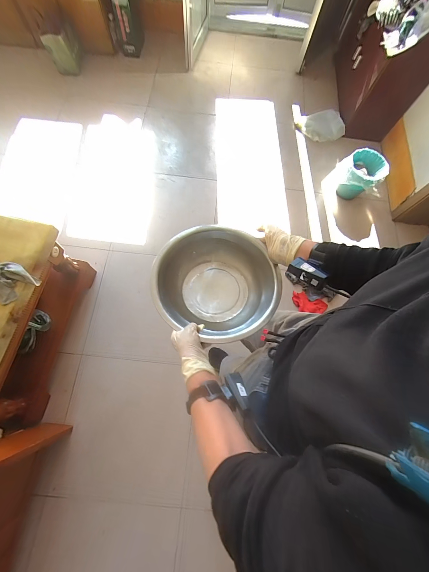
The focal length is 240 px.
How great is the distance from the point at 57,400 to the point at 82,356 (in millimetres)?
213

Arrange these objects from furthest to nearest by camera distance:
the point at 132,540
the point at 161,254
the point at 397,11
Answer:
the point at 397,11 → the point at 132,540 → the point at 161,254

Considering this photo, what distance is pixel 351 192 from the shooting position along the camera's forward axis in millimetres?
1476

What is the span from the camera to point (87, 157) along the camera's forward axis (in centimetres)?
178.4

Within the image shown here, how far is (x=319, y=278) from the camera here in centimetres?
42.5

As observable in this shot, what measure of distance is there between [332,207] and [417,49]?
0.825 m

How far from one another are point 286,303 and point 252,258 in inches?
29.56

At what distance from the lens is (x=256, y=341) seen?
0.717m

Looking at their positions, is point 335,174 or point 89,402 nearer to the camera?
point 89,402

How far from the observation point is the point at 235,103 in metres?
1.839

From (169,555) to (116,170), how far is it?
81.75 inches

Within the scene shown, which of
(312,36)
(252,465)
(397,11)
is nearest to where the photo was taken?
(252,465)

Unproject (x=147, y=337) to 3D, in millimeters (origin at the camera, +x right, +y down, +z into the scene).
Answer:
(-354, 273, 1268)

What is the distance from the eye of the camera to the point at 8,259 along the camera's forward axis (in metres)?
0.856

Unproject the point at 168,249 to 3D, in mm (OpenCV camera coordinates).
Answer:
(-119, -94, 619)

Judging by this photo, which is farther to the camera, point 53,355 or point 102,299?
point 102,299

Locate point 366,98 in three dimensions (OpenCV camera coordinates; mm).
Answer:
(929, -1144, 1472)

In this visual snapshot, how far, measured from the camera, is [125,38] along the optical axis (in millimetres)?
1798

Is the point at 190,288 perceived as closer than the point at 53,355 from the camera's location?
Yes

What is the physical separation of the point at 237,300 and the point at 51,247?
0.768 m

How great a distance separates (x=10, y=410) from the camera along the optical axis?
924 mm

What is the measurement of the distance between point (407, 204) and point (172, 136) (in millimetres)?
1545

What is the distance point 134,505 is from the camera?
1.024 m
